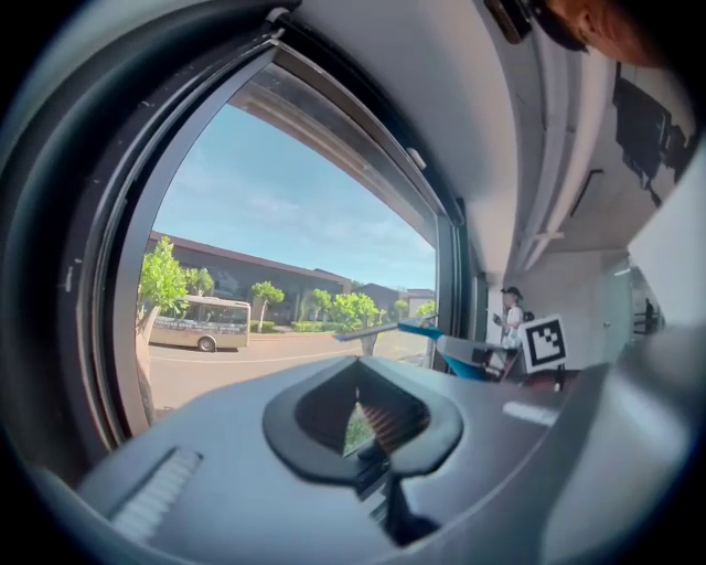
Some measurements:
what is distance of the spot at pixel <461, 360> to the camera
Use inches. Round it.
It's 8 in away.
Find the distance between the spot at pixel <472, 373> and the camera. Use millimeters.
That's 202 mm.
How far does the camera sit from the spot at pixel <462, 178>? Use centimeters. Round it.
I'd say 52 cm.
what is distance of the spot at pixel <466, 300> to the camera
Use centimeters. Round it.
It's 51 cm away.
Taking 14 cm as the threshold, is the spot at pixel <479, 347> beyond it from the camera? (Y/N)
Y.
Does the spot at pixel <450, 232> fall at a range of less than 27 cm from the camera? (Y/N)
N.
